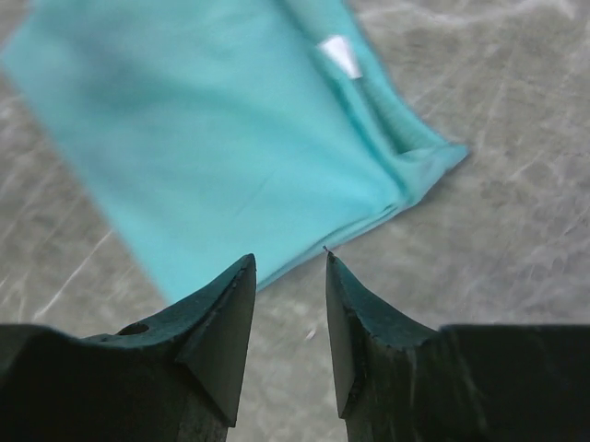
With the gripper held still, would the cloth @ (222, 133) need to move right to line up with it? Write 1 for yes and 0 for no.
Answer: 1
To place the cloth @ (222, 133) at the small white label, which direction across the image would it travel, left or right?
Answer: Right
Compared to the cloth @ (222, 133), is the small white label down or up on screen?
Answer: Up
